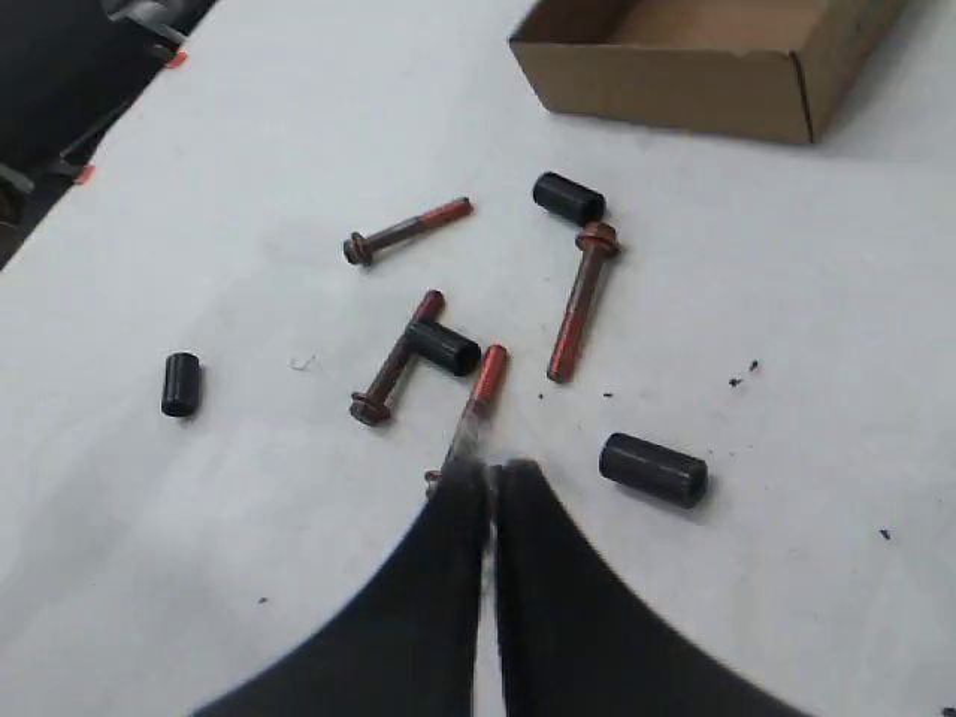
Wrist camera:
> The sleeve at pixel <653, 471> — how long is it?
3.8 cm
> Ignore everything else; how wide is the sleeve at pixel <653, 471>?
1.8 cm
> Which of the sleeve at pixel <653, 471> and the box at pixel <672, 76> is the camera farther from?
The box
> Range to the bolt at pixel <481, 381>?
32.3 cm
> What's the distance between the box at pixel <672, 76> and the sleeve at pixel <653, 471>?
17.7 cm
